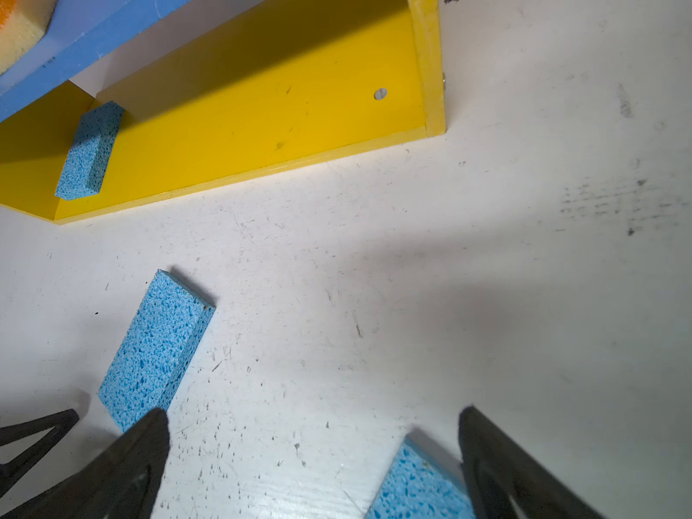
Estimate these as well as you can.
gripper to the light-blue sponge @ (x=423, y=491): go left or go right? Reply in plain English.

It's right for the light-blue sponge @ (x=423, y=491).

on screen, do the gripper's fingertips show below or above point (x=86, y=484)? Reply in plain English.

In the photo, the gripper's fingertips are above point (x=86, y=484).

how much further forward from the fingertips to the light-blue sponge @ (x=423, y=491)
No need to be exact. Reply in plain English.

Approximately 2 centimeters.

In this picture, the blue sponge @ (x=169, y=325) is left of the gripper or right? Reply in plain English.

I'm going with left.

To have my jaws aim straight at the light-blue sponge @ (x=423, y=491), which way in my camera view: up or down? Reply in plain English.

I'd say down.

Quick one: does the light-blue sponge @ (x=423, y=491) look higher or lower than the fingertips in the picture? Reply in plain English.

In the picture, the light-blue sponge @ (x=423, y=491) appears lower than the fingertips.

